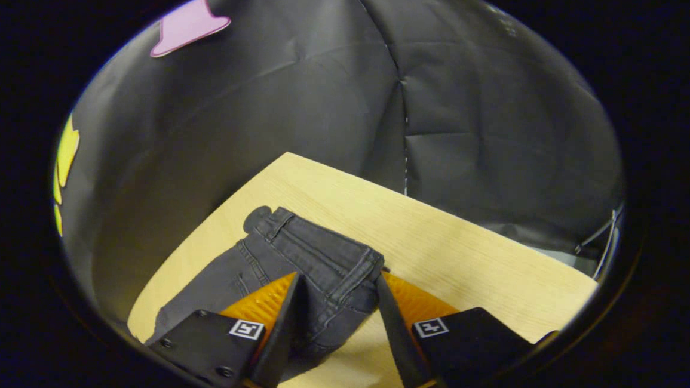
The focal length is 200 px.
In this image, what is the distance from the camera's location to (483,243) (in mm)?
117

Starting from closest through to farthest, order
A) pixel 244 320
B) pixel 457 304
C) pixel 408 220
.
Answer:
pixel 244 320 < pixel 457 304 < pixel 408 220

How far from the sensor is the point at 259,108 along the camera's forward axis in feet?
1.026

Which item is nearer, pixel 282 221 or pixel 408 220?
pixel 408 220

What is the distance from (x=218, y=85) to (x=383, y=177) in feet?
1.685

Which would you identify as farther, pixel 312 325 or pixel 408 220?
pixel 408 220

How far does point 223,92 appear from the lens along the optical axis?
247mm

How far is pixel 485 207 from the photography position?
660 mm

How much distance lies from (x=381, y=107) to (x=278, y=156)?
28.0 cm

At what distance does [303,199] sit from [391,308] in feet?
0.576

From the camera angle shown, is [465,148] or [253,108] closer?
[253,108]

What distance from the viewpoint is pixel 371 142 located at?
44.8 centimetres

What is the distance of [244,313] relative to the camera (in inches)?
2.78

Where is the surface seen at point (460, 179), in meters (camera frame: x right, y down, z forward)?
(0.431, -0.062, 0.622)

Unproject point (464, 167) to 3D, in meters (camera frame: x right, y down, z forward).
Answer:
(0.424, -0.109, 0.581)

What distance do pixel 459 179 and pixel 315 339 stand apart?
2.343 ft

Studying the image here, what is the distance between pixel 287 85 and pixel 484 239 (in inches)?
16.45

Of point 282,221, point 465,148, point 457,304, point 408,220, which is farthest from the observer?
point 465,148

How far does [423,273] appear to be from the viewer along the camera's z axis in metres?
0.120

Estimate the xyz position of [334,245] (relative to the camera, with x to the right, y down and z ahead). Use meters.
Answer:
(-0.009, 0.048, 0.153)

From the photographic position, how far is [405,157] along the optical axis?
630 mm

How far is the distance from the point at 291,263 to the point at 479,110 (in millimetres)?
615

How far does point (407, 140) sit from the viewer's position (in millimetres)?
585
